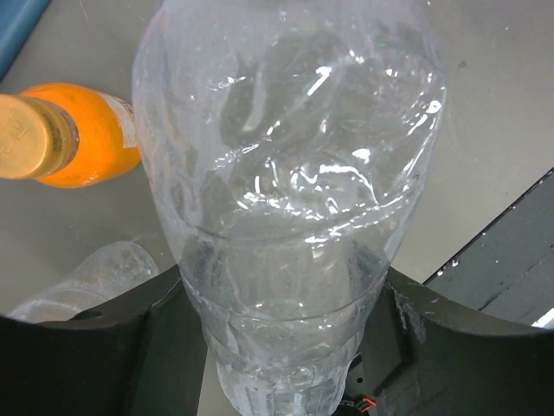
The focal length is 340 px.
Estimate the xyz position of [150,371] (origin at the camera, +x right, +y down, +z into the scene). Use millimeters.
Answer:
(-30, 37, 75)

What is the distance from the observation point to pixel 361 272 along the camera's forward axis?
111mm

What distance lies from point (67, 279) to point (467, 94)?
1.255ft

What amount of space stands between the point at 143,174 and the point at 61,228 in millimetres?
83

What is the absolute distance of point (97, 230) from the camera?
0.931ft

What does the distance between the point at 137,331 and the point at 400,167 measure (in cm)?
26.3

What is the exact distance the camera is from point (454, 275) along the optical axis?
326 millimetres

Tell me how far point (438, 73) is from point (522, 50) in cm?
7.9

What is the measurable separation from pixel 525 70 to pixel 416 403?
327 millimetres

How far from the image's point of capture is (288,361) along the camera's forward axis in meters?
0.10

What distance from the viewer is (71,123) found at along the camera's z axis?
17.9cm

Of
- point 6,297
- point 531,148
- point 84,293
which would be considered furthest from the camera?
point 531,148

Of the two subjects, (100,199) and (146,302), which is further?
(100,199)

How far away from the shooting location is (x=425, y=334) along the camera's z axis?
0.240 feet

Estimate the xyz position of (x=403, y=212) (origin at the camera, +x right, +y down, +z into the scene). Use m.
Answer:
(0.109, 0.004, 0.301)

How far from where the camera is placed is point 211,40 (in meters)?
0.23

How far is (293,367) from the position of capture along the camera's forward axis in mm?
104

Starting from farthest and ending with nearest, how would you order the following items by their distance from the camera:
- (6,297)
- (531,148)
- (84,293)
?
(531,148), (6,297), (84,293)

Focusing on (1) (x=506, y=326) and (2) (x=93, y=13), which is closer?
(1) (x=506, y=326)

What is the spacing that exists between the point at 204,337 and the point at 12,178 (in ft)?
0.41

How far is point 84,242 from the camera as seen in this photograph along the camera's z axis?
285 millimetres

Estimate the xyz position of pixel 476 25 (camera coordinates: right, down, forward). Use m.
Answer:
(0.164, -0.154, 0.281)

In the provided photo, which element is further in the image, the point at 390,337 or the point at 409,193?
the point at 409,193
